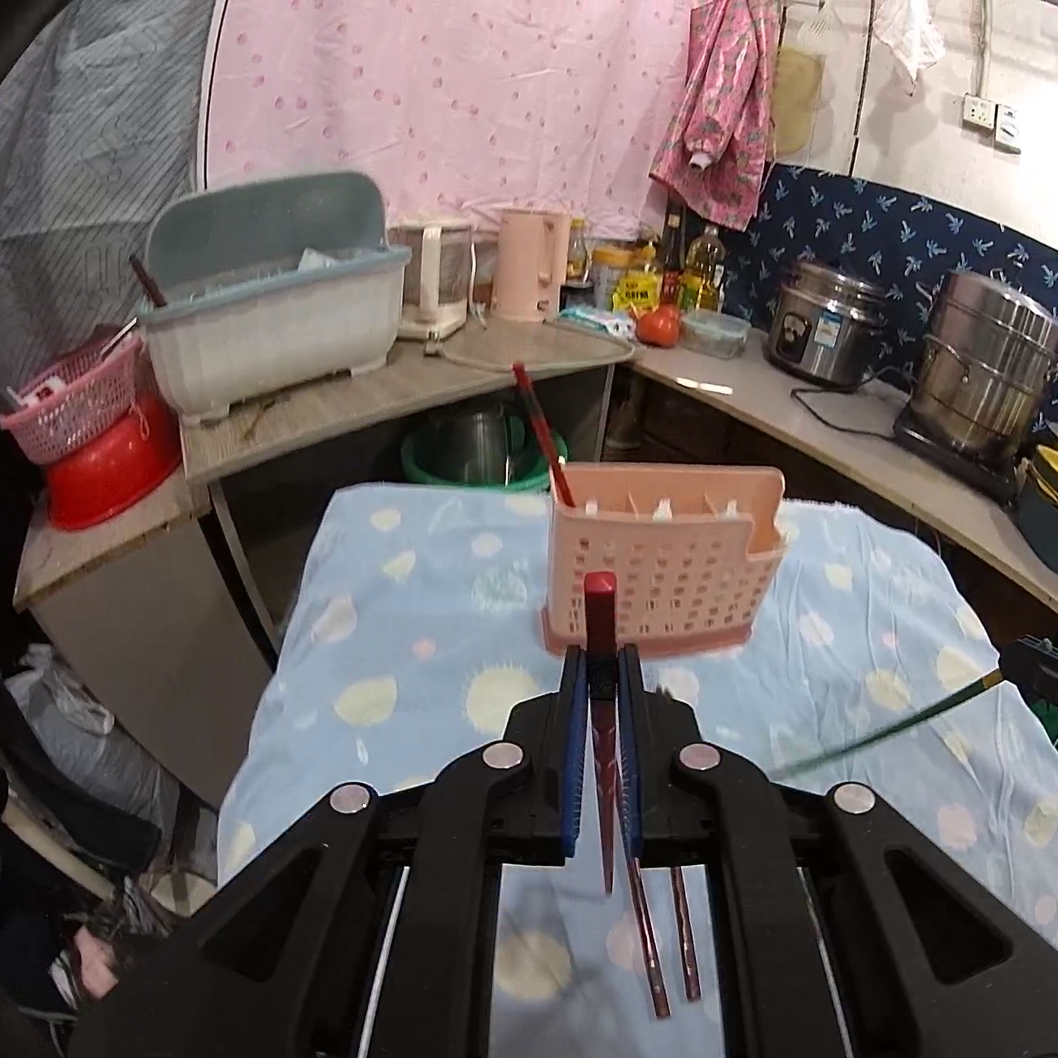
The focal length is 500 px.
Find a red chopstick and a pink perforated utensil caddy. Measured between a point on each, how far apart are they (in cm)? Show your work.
Red chopstick: pixel (521, 376), depth ≈ 30.8 cm
Pink perforated utensil caddy: pixel (697, 570), depth ≈ 36.0 cm
Offset across the image ≈ 17.6 cm
Depth offset = 36.0 - 30.8 = 5.2 cm
Distance = sqrt(offset across the image^2 + depth offset^2) = sqrt(17.6^2 + 5.2^2) = 18.4 cm
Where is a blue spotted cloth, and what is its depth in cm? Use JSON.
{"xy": [413, 648], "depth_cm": 37.7}
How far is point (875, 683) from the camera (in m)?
0.397
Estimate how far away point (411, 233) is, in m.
0.720
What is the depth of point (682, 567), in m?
0.356
